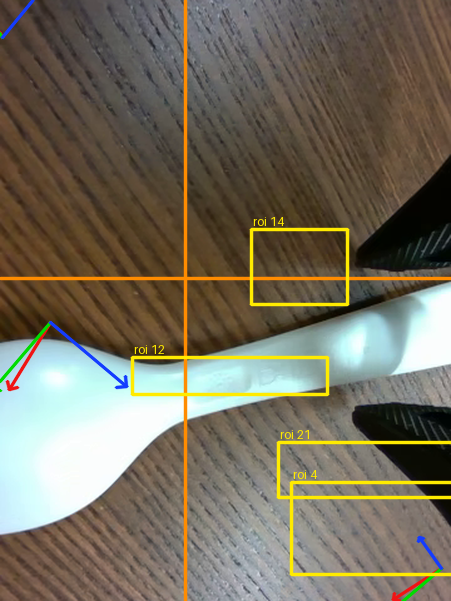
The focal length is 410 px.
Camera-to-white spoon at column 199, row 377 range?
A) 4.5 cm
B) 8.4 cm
B)

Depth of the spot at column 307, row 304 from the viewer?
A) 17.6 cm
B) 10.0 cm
B)

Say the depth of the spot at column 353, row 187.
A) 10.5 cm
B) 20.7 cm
A)

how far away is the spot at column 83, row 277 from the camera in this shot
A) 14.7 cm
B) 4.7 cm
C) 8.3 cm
C)

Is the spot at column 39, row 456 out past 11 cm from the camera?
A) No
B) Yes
A)

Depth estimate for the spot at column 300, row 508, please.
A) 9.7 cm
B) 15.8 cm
A)

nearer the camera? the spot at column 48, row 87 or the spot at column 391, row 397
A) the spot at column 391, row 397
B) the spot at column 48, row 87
B)

